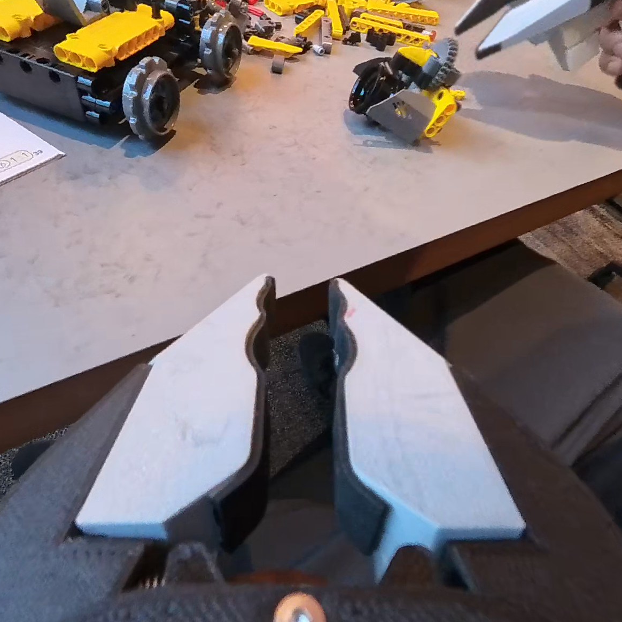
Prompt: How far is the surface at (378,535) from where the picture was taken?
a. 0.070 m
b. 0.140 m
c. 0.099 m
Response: a

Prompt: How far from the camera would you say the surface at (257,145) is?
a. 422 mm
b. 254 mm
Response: b

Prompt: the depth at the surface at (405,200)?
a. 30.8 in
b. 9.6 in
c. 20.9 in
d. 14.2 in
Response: b

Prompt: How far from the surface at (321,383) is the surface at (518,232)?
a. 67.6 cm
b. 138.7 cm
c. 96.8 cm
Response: a

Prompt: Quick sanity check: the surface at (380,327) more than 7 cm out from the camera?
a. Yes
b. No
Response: a

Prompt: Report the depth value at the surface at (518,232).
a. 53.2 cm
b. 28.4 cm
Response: b

